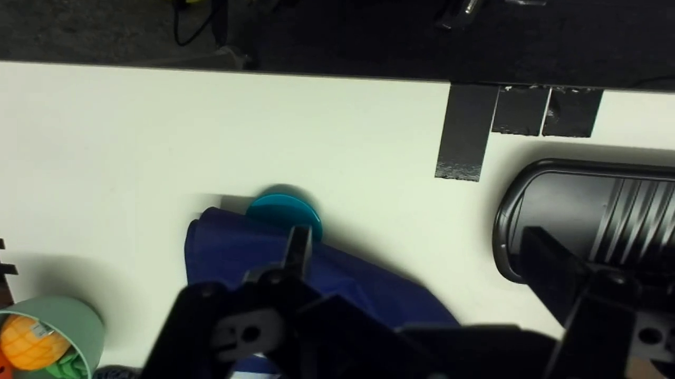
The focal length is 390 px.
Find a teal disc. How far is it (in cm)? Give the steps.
Position in the image: (285, 207)
Opposite edges: (254, 200), (321, 224)
Apparent size = √((321 - 254)² + (224 - 200)²) = 71 px
Real size ≈ 8.8 cm
Distance from the camera = focal length · real size / apparent size = 390 · 8.8 / 71 = 48.3 cm
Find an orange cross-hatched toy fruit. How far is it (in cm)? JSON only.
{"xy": [34, 347], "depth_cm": 53.8}
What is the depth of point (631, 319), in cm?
9.0
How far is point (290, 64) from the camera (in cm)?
116.4
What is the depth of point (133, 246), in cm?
54.6
